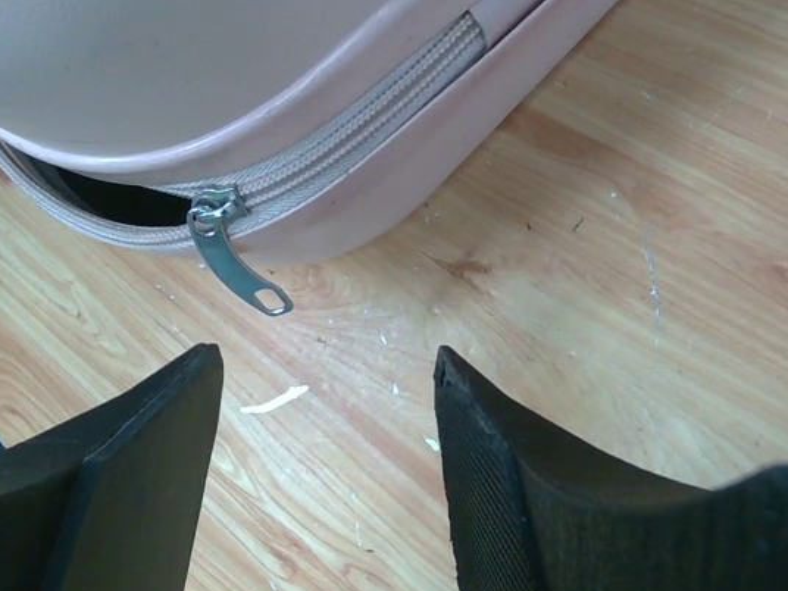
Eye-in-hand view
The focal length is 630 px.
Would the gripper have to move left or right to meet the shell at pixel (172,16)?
left
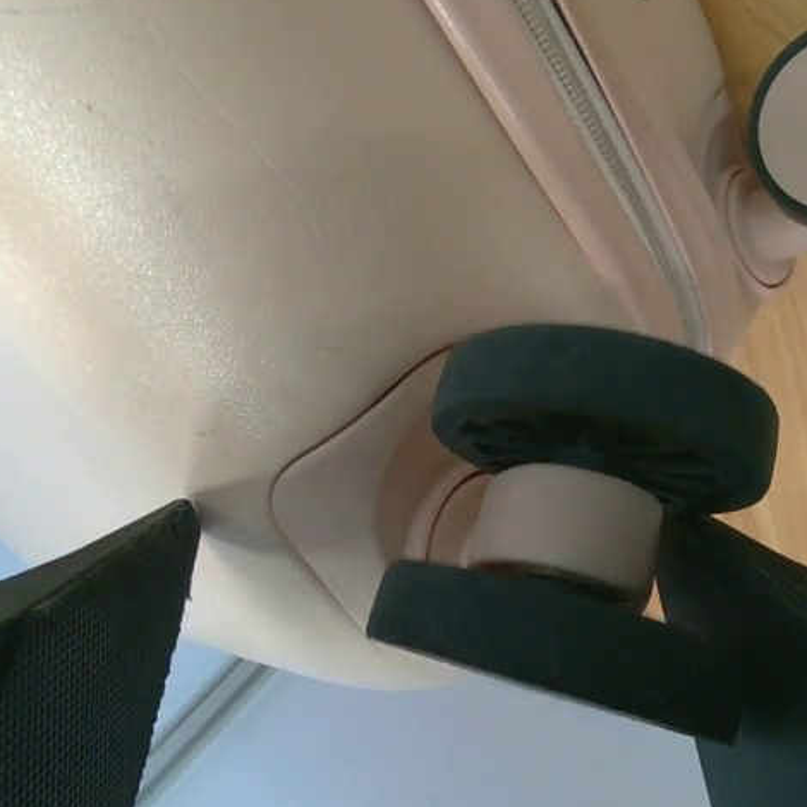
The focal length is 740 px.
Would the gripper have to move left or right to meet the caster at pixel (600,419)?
right
